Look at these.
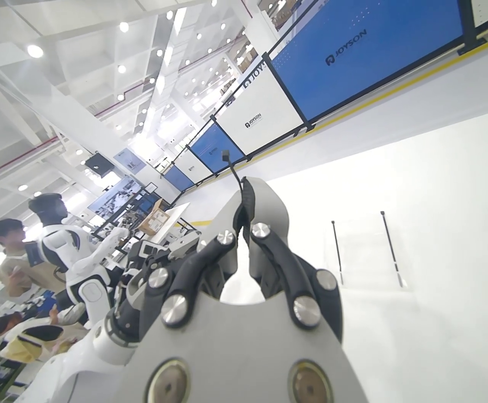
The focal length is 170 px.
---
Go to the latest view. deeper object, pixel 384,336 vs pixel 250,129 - pixel 250,129
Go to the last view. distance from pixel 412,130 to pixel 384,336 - 5.3ft
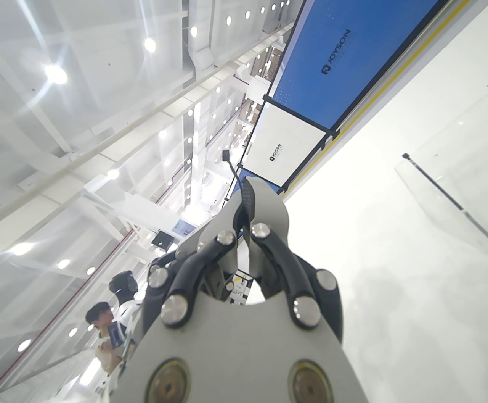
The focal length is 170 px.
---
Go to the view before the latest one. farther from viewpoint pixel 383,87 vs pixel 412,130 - pixel 383,87
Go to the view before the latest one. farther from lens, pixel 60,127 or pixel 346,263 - pixel 60,127
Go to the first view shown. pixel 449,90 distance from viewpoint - 4.3ft
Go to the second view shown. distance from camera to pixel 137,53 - 11.4ft
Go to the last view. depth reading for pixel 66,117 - 9.9ft
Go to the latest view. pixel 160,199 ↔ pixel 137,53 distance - 12.2ft
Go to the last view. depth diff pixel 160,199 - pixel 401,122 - 17.0ft
